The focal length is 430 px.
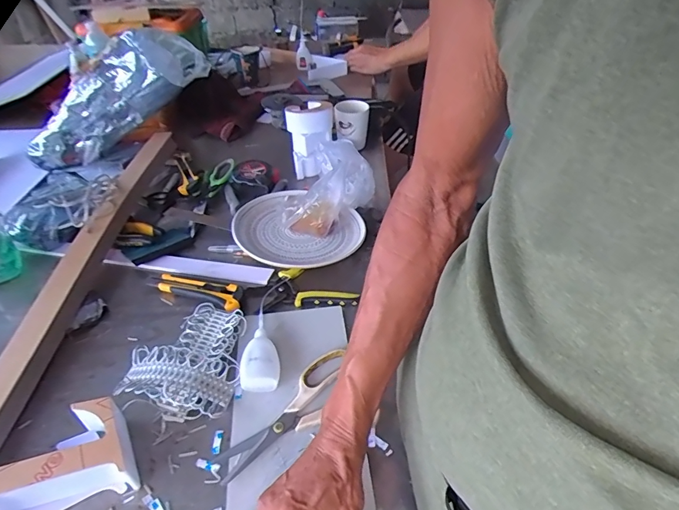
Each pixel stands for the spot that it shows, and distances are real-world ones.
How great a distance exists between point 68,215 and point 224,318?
1.127ft

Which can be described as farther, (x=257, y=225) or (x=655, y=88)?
(x=257, y=225)

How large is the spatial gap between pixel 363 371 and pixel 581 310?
0.666ft

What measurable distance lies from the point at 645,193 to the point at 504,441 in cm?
14.2

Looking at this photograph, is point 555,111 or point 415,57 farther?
point 415,57

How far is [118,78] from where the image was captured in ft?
2.691

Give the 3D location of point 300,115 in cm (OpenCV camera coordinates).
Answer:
(-7.6, -27.2, 83.2)

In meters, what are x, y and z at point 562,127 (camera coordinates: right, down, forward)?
(0.103, -0.059, 0.197)

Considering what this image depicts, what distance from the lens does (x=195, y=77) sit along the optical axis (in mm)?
924

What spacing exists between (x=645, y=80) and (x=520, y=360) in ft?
0.466

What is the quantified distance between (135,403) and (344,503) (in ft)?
0.862

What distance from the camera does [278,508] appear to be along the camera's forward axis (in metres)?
0.323

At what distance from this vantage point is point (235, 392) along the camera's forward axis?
0.486m

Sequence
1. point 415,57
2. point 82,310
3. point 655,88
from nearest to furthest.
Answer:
1. point 655,88
2. point 82,310
3. point 415,57

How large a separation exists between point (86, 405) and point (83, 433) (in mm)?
42

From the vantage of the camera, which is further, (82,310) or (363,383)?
(82,310)

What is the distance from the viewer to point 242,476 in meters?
0.416

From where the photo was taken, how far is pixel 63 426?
18.54 inches

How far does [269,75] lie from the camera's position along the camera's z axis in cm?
130.3

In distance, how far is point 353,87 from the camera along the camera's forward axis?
1.329 metres

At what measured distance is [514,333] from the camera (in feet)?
0.763

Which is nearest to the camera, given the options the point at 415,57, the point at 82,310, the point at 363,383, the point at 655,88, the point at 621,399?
the point at 655,88

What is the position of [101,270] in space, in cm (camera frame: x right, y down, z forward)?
(-36.5, 2.4, 65.5)
